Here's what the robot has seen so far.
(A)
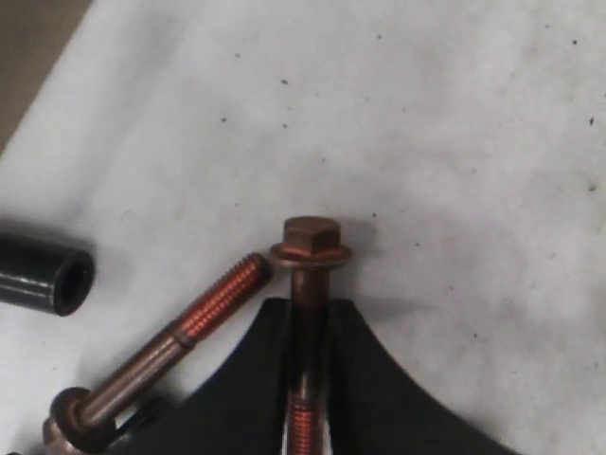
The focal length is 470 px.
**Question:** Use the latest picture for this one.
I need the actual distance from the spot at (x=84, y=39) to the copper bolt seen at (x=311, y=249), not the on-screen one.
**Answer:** Roughly 8.3 cm

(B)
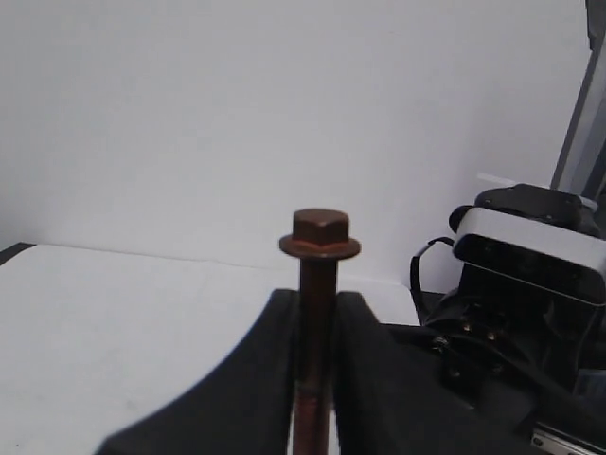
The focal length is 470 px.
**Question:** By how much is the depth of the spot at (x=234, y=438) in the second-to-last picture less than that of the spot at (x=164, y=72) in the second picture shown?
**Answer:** 57.1 cm

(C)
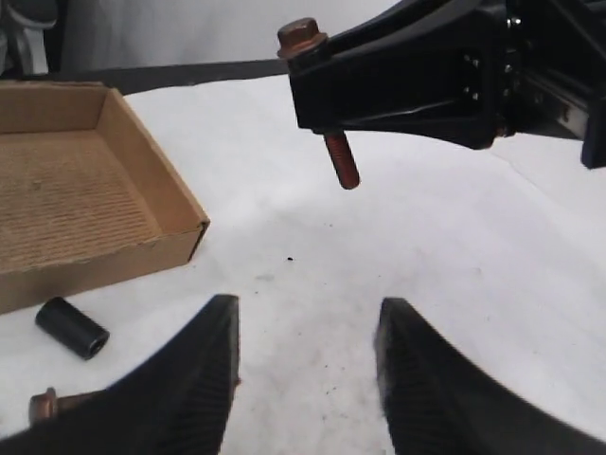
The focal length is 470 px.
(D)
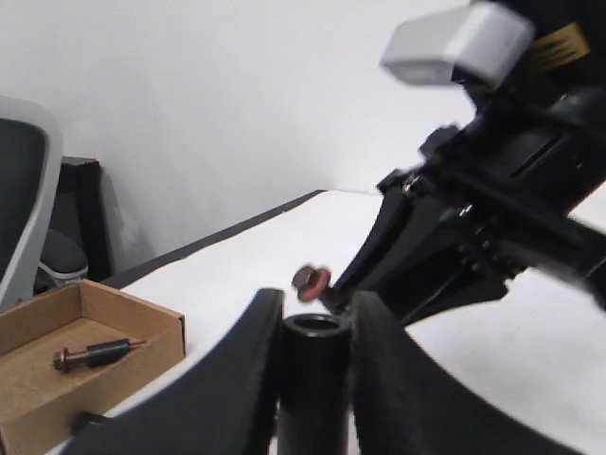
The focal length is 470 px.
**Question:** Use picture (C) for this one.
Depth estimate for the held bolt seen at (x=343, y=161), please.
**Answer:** Roughly 19.9 cm

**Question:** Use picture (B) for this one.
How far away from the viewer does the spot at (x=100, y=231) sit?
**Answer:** Roughly 73.0 cm

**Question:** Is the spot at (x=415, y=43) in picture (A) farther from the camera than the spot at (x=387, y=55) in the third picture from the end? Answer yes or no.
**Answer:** No

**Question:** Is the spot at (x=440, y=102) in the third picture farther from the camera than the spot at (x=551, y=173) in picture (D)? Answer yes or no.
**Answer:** No

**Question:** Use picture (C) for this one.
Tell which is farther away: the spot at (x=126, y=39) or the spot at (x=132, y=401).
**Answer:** The spot at (x=126, y=39)

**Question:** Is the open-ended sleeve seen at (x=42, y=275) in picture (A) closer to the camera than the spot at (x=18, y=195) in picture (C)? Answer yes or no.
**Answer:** Yes

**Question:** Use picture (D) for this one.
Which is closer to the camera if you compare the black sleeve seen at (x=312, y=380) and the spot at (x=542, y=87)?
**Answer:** The black sleeve seen at (x=312, y=380)

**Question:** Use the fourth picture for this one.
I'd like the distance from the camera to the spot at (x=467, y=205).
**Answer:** Roughly 20.7 cm

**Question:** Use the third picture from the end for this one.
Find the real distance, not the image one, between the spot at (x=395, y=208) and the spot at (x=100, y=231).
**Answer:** Roughly 45.3 cm

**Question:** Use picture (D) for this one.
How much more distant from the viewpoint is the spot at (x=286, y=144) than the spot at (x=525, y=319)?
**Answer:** Roughly 48.1 cm

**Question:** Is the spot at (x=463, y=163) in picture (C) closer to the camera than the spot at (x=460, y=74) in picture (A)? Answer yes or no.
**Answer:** No

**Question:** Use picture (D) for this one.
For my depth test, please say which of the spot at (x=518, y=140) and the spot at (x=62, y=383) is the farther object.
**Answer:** The spot at (x=62, y=383)

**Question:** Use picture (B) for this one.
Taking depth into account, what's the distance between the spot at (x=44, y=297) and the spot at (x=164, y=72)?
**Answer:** Roughly 33.6 cm

